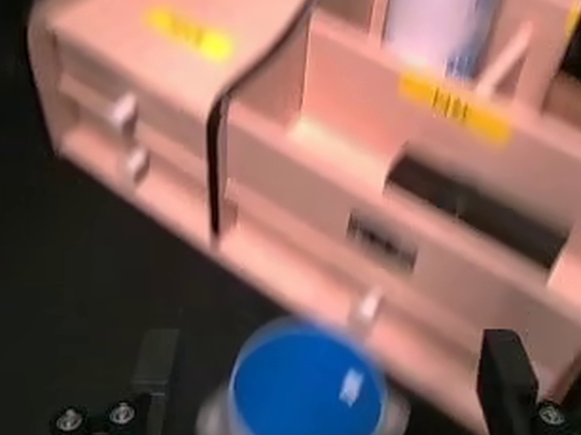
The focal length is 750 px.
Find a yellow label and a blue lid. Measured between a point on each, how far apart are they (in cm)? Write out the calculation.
Yellow label: at (455, 106), depth ≈ 30.1 cm
Blue lid: at (307, 390), depth ≈ 25.6 cm
Offset in the image plane ≈ 11.5 cm
Depth offset = 30.1 − 25.6 = 4.5 cm
Total distance = √(offset in the image plane² + depth offset²) = √(11.5² + 4.5²) = 12.3 cm
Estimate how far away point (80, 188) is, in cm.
38.0
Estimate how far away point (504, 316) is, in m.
0.266
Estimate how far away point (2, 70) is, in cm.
44.3
